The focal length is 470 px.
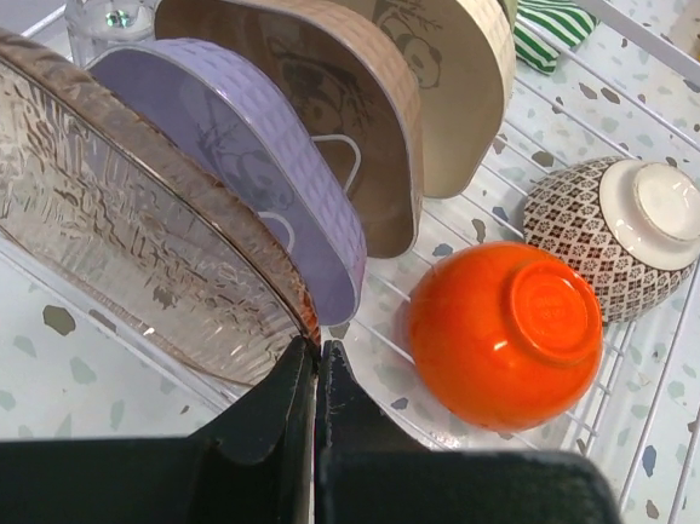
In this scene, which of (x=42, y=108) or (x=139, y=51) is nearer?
(x=42, y=108)

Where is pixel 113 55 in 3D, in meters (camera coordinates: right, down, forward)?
(-0.080, -0.070, 0.159)

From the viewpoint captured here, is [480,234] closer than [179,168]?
No

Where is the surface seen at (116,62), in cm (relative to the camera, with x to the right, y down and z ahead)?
(-8.3, -7.1, 16.7)

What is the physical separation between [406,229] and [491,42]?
0.298 feet

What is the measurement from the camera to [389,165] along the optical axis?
0.786 ft

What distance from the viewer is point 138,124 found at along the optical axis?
12.0 centimetres

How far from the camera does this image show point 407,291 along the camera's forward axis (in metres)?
0.311

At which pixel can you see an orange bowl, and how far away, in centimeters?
(508, 335), 22.8 centimeters

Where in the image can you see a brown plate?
(326, 93)

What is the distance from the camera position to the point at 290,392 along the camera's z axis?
0.098 meters

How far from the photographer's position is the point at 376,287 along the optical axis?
306mm

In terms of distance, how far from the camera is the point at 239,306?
0.494ft

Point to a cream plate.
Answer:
[447, 69]

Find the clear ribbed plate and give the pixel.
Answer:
[109,220]

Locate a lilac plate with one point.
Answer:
[265,178]

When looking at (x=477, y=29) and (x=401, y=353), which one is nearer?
(x=477, y=29)

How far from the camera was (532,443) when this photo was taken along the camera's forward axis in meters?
0.291

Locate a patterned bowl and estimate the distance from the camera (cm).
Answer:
(617, 225), 27.4 cm

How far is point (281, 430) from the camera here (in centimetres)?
8.0

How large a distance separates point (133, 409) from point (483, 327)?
0.620 ft

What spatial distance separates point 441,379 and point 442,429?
5.0 cm

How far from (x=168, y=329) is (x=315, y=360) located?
0.074m
